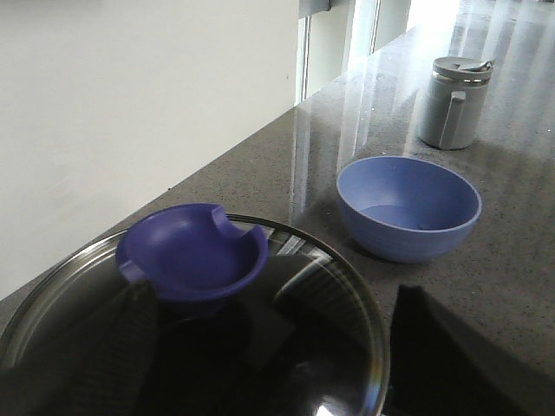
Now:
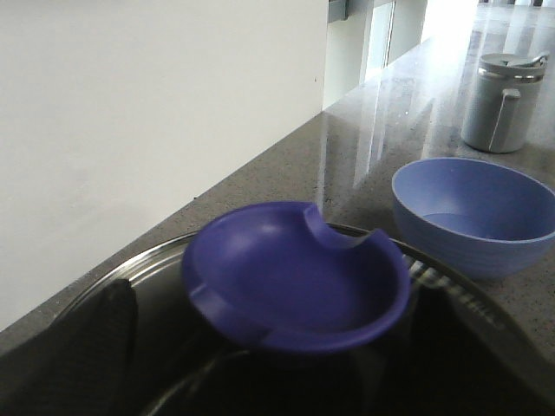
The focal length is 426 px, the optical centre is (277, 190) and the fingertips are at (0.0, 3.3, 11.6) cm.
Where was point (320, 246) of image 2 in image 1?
[220, 236]
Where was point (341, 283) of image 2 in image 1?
[229, 261]
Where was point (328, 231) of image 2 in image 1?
[227, 225]
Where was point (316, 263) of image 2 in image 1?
[216, 247]
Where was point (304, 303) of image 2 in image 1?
[202, 274]
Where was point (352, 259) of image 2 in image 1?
[239, 245]
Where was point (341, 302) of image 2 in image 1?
[225, 273]
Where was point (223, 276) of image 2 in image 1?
[146, 256]
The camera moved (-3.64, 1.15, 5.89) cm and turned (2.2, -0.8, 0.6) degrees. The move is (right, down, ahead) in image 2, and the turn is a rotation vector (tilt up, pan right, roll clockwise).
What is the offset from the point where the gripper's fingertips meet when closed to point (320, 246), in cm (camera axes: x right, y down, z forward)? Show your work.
Match in image 1: (220, 236)
Lens distortion: small
With the camera's turn undone = (220, 236) rotated by (-2.2, 0.8, -0.6) degrees = (226, 253)
Disparity in x = 226 - 320 = -94 px
Pixels from centre = 226 - 277 = -51 px
Depth = (focal length * move right - pixels from centre * move ahead) / disparity = (426 * (-3.64) - (-51) * 5.89) / (-94) = (-1550.64 - (-300.39)) / (-94) = -1250.25 / (-94) = 13.3 cm
Right of the camera = (x - centre x) * depth / focal length = (320 - 277) * 13.3 / 426 = 1.3 cm
Down from the camera = (y - centre y) * depth / focal length = (246 - 190) * 13.3 / 426 = 1.7 cm
Offset = (right, down, depth) - fingertips = (1.3, 1.7, 13.3) - (0.0, 3.3, 11.6) = (1.3, -1.6, 1.7) cm
If I closed now, would that point be between the fingertips? no
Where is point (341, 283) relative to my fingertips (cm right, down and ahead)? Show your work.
Match in image 1: (229, 261)
Lens distortion: small
With the camera's turn undone = (229, 261) rotated by (-2.2, 0.8, -0.6) degrees = (236, 278)
Disparity in x = 236 - 341 = -105 px
Pixels from centre = 236 - 277 = -41 px
Depth = (focal length * move right - pixels from centre * move ahead) / disparity = (426 * (-3.64) - (-41) * 5.89) / (-105) = (-1550.64 - (-241.49)) / (-105) = -1309.15 / (-105) = 12.5 cm
Right of the camera = (x - centre x) * depth / focal length = (341 - 277) * 12.5 / 426 = 1.9 cm
Down from the camera = (y - centre y) * depth / focal length = (283 - 190) * 12.5 / 426 = 2.7 cm
Offset = (right, down, depth) - fingertips = (1.9, 2.7, 12.5) - (0.0, 3.3, 11.6) = (1.9, -0.6, 0.9) cm
If I closed now, would that point be between the fingertips? maybe
